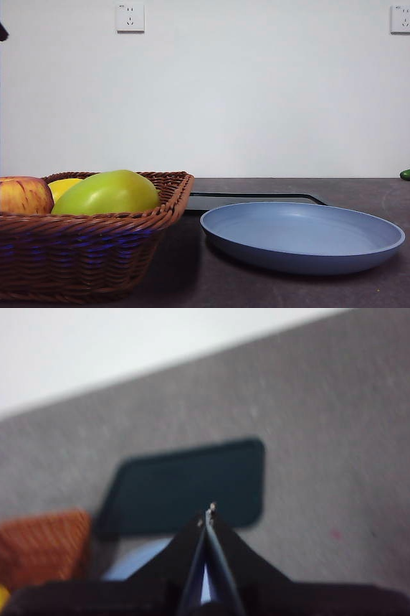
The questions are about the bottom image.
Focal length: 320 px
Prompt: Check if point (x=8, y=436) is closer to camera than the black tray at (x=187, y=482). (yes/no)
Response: No.

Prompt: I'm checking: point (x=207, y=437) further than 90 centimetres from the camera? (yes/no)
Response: No.

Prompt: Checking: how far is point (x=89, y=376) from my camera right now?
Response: Approx. 86.6 centimetres.

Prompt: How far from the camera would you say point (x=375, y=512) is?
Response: Approx. 36.9 centimetres.

